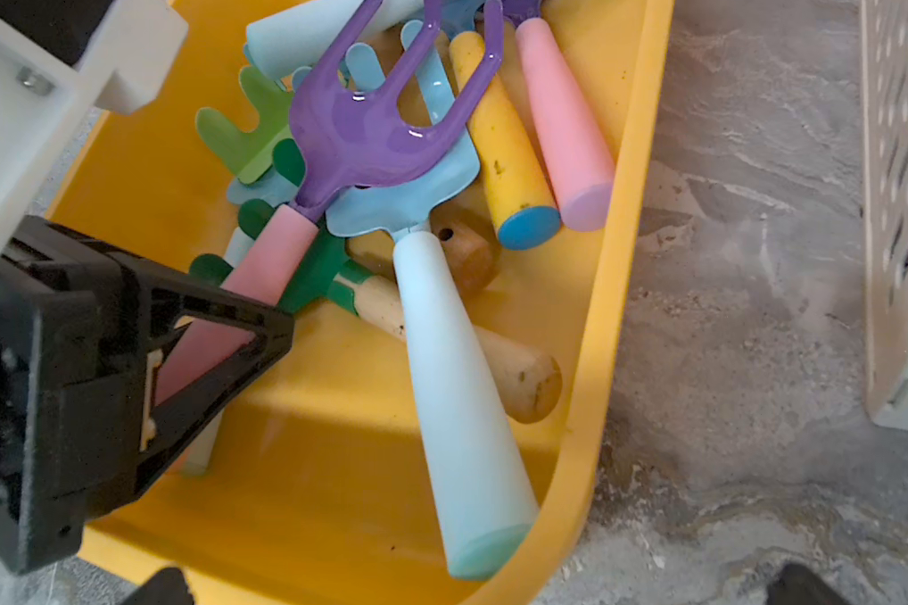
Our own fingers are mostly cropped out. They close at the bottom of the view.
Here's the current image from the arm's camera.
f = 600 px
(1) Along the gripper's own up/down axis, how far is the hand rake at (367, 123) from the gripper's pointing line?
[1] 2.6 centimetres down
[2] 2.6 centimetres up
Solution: 2
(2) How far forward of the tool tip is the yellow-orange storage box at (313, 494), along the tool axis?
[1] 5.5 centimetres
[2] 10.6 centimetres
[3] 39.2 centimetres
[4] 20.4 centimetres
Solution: 2
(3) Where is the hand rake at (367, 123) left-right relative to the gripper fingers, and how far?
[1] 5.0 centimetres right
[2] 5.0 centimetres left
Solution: 2
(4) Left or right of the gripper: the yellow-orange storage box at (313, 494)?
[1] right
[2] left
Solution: 2
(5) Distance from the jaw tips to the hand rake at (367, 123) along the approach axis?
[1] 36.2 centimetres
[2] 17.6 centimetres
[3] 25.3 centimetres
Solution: 2
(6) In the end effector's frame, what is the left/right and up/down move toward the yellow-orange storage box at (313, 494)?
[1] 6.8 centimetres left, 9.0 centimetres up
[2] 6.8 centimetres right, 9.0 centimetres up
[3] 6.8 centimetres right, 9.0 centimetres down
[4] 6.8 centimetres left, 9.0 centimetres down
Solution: 4
